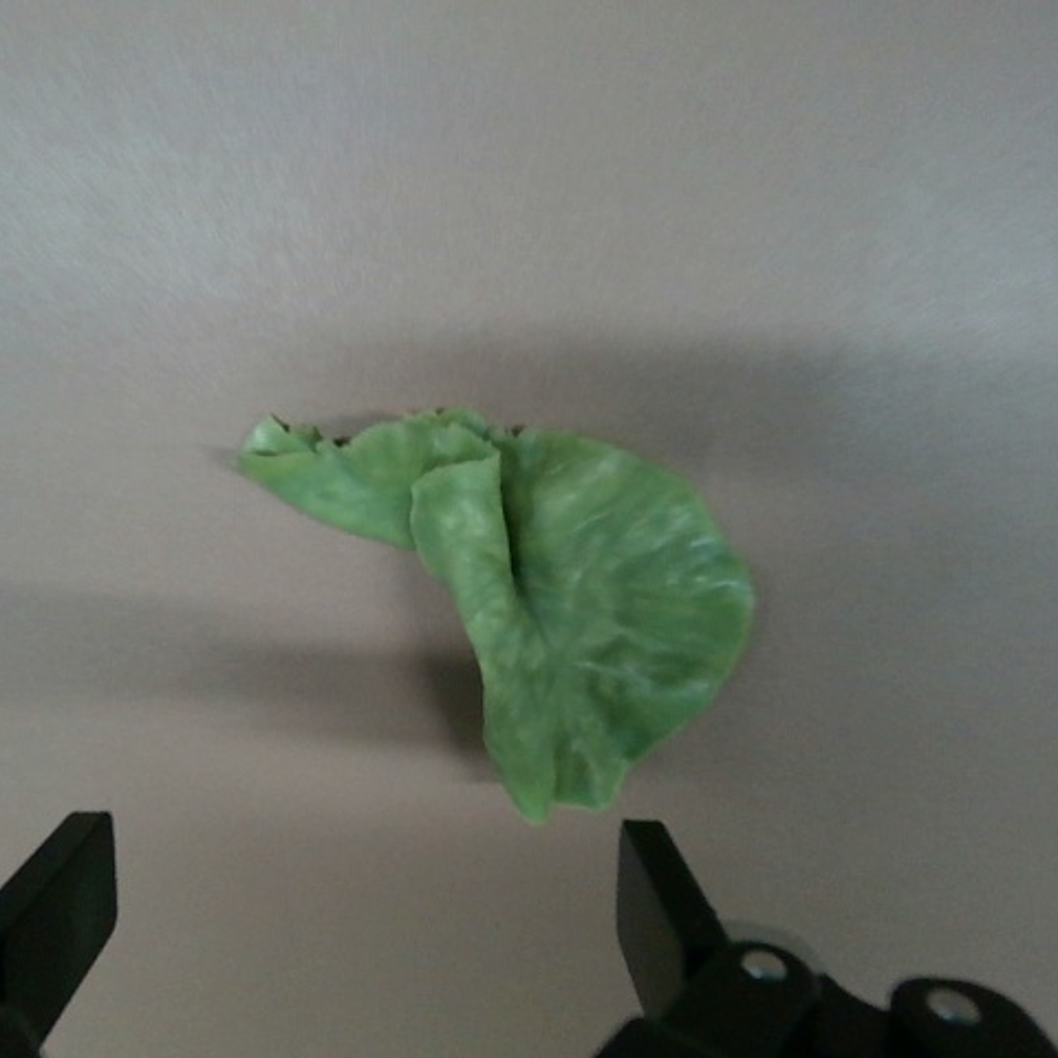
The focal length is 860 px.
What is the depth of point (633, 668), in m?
0.245
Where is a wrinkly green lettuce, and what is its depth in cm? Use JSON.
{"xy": [558, 598], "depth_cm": 23.6}
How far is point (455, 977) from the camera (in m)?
0.280
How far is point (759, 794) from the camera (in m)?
0.260
